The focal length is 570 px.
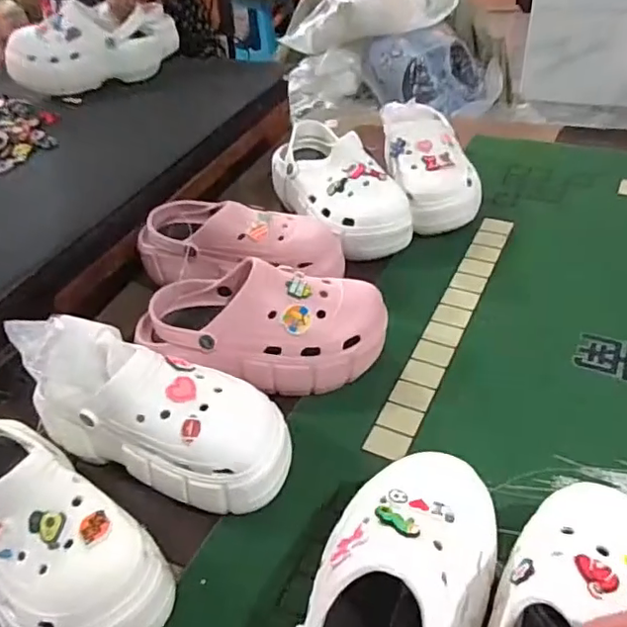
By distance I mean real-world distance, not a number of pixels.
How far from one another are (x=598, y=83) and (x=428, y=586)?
271.6 centimetres

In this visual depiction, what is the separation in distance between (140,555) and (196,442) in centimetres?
8.9

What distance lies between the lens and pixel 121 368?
0.479 m

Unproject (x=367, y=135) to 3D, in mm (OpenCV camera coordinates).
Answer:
(104, -342, 1099)

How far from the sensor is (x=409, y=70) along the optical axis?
120.0 cm

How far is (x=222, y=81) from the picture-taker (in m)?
1.142

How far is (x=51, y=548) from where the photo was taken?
1.320ft

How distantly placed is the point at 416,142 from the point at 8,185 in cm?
56.0

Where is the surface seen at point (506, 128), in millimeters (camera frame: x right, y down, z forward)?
(389, -373, 1150)

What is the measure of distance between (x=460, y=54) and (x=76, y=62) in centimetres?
80.0

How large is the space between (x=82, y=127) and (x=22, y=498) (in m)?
0.663

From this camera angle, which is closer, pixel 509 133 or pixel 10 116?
pixel 10 116

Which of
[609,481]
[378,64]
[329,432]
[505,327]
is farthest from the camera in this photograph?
[378,64]

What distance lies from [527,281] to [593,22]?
7.180 feet

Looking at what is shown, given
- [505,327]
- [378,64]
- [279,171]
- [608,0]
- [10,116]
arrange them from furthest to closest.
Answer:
[608,0] → [378,64] → [10,116] → [279,171] → [505,327]

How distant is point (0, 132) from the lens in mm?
870

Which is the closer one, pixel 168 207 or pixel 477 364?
pixel 477 364

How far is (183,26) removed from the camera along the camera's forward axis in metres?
1.375

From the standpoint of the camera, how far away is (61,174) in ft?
2.736

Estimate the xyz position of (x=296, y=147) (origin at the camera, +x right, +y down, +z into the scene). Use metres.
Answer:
(-0.025, -0.236, 0.814)

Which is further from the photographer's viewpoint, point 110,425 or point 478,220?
point 478,220

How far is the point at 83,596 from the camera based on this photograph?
15.22 inches

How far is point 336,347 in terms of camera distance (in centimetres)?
54.5
